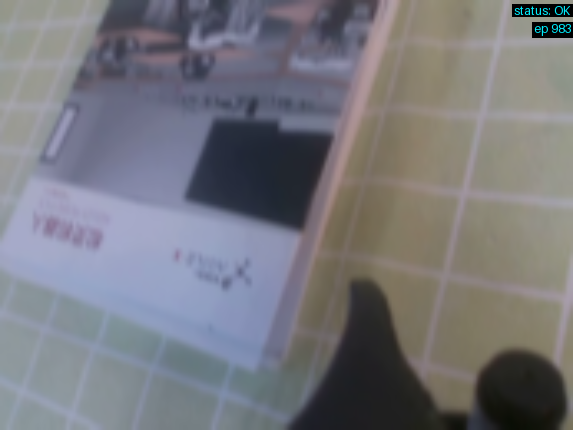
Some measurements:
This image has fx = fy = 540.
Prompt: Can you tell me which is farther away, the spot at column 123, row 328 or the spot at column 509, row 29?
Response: the spot at column 123, row 328

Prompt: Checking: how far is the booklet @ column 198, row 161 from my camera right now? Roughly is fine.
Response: 29 cm

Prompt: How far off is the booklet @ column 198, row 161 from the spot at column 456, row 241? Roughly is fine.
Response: 14 cm

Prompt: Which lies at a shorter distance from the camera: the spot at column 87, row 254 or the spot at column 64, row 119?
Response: the spot at column 87, row 254

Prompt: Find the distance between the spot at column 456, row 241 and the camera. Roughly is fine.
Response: 24 cm

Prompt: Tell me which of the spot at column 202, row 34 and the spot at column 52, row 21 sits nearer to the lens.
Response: the spot at column 202, row 34

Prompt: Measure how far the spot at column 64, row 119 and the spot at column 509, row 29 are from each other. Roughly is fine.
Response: 28 cm

